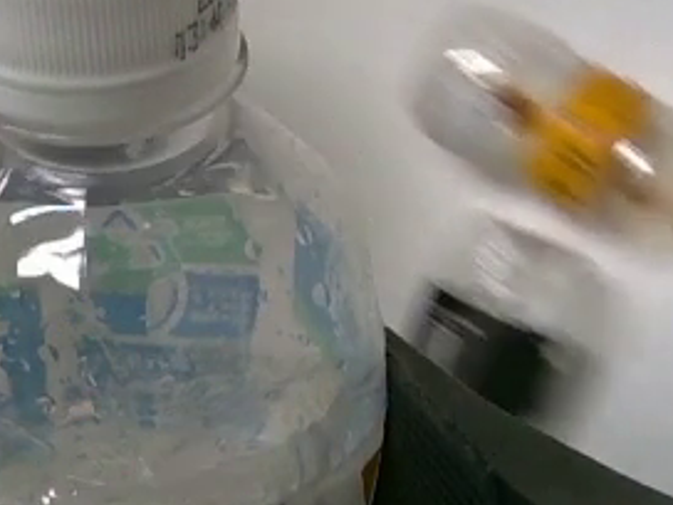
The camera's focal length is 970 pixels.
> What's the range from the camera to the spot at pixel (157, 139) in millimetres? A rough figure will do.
The spot at pixel (157, 139) appears at a camera distance of 100 millimeters.
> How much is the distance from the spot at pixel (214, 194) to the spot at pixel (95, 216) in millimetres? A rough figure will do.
The 3D distance between the spot at pixel (214, 194) and the spot at pixel (95, 216) comes to 13 millimeters.
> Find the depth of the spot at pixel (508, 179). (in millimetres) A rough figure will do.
The camera sees the spot at pixel (508, 179) at a depth of 465 millimeters.
